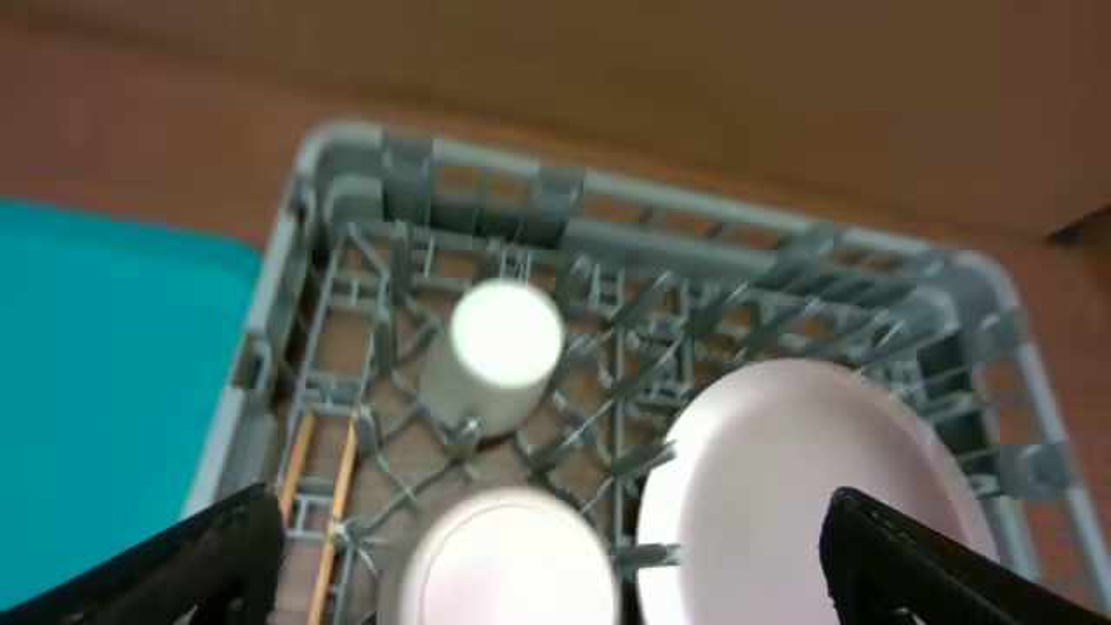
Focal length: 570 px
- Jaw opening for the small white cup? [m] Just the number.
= 0.058
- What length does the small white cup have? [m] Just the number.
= 0.083
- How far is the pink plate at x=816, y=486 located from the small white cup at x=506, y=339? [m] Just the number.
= 0.166
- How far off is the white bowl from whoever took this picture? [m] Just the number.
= 0.252
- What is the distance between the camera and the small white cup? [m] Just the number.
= 0.274
